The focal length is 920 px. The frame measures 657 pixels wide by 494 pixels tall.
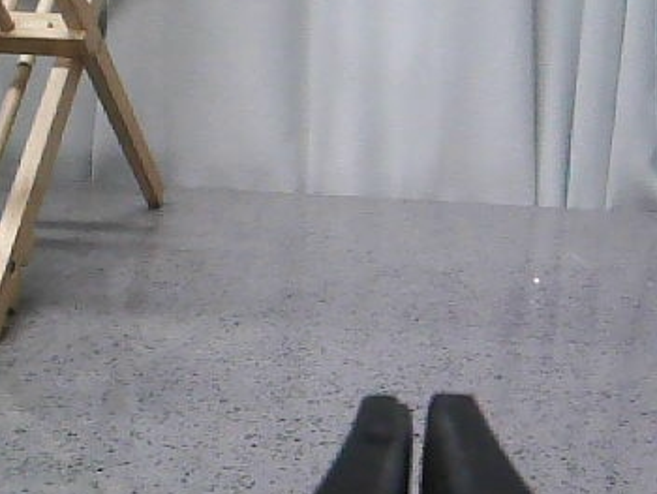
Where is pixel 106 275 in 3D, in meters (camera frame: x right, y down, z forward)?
(-0.133, 0.016, 0.578)

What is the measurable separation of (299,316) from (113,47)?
1.169 feet

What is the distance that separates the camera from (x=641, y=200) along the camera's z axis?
75.5 cm

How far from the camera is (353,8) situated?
2.517 feet

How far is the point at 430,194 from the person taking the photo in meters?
0.78

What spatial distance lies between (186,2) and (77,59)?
21.1 cm

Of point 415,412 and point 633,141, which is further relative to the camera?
point 633,141

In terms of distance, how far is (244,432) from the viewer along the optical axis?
38.9 cm

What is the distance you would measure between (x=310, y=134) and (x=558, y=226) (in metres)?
0.23

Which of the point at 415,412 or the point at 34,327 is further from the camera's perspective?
the point at 34,327

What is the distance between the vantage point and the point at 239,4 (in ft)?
2.46

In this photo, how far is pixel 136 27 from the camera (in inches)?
29.82

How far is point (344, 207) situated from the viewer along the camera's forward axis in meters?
0.74

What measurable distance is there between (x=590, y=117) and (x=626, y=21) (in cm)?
8.2

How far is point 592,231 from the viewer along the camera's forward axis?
694 mm

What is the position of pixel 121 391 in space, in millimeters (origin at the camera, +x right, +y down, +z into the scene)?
(-90, 63, 425)

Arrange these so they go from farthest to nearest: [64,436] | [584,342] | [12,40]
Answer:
[12,40] > [584,342] > [64,436]

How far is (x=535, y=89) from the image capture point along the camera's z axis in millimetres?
756

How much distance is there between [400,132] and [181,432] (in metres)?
0.44

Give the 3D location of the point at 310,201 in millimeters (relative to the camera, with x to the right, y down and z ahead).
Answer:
(-14, -37, 759)

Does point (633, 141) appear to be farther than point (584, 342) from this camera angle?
Yes

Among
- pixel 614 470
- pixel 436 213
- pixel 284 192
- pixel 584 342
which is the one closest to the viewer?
pixel 614 470
